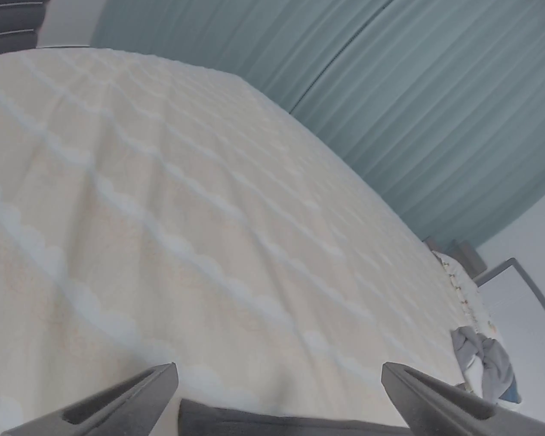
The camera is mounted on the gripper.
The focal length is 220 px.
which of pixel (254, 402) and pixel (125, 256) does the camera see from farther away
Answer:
Pixel (125, 256)
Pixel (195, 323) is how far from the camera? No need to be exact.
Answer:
5 inches
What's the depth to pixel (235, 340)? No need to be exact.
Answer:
5 inches
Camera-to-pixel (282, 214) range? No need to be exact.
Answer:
12 inches
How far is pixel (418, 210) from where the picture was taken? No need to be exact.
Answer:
56 inches
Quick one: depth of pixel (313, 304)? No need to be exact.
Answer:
8 inches
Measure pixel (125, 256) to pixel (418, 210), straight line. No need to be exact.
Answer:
68 inches
